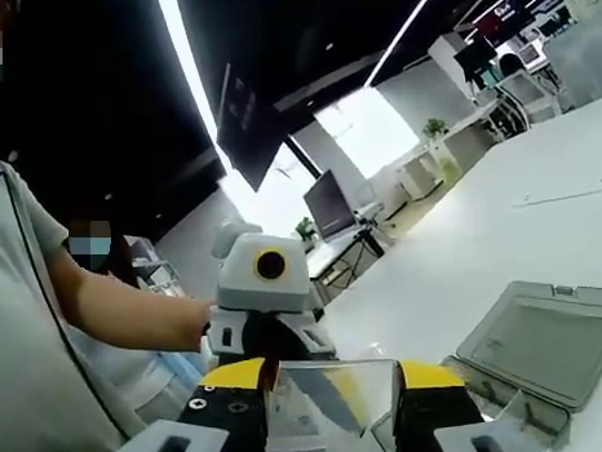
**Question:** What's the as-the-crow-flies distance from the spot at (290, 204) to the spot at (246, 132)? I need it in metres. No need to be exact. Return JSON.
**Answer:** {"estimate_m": 3.32}

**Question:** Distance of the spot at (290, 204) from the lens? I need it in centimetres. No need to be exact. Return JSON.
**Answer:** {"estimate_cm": 431}

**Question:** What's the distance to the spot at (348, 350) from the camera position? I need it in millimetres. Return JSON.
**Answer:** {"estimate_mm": 499}

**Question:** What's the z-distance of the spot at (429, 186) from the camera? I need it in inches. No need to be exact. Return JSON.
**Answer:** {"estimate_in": 172}

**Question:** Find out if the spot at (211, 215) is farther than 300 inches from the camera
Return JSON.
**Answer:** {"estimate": false}

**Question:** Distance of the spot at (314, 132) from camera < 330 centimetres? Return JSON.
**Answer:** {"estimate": false}

